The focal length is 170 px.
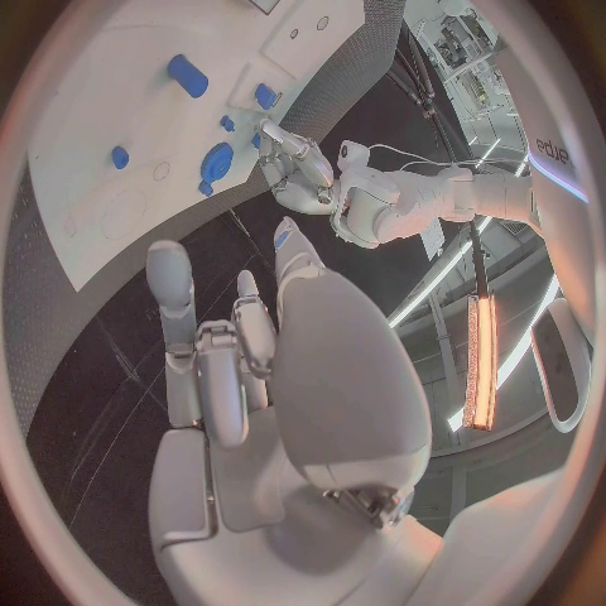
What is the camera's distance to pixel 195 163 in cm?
19.4

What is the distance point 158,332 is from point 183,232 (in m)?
0.535

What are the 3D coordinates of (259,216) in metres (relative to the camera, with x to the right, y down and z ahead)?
(-0.267, -0.487, 1.131)

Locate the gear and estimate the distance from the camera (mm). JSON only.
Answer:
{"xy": [215, 166], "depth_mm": 217}

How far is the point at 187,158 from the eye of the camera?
0.173m

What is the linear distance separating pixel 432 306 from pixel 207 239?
2.958m

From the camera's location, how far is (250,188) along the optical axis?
18.44 inches

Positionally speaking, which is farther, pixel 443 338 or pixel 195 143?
pixel 443 338

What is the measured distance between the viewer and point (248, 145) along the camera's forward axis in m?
0.273

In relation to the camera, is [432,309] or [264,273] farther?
[432,309]

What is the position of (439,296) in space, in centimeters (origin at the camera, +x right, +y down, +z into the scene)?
(283.5, -10.3, 269.0)

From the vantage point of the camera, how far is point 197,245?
2.697 feet

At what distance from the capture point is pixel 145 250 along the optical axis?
8.81 inches

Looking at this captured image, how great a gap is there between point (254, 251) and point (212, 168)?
0.993 meters

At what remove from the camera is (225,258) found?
37.92 inches

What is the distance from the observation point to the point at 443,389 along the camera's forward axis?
205.1 centimetres

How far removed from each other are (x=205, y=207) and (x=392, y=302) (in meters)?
1.266

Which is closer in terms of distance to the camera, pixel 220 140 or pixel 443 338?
pixel 220 140
